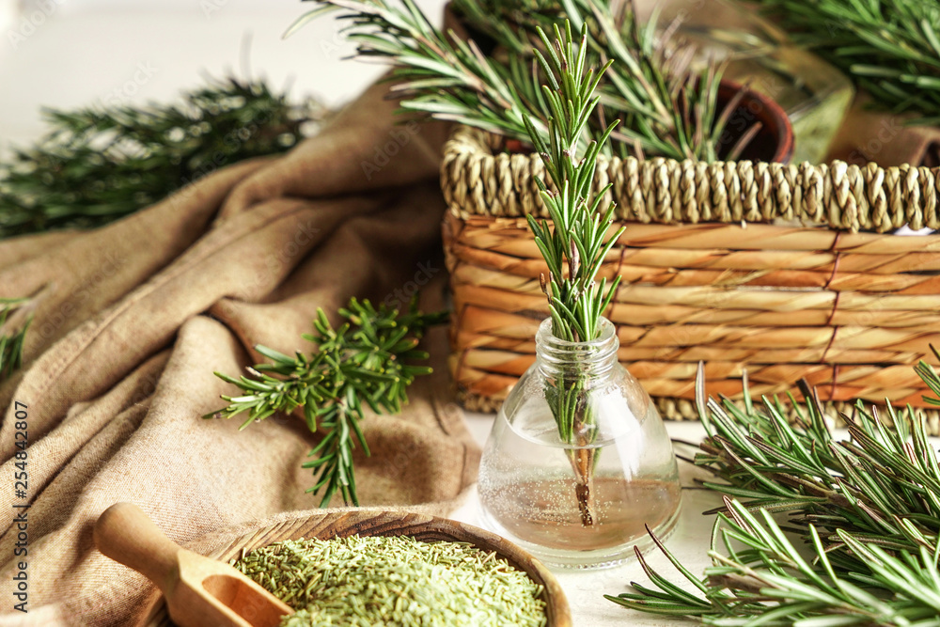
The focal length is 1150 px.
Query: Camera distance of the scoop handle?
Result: 43.2 cm.
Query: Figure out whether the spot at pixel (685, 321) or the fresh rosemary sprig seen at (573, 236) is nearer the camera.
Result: The fresh rosemary sprig seen at (573, 236).
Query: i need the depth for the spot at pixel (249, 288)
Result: 61.0 cm.
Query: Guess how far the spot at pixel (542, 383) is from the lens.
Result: 47.8 cm.
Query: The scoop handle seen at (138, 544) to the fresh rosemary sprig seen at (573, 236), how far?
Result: 20.1 cm.
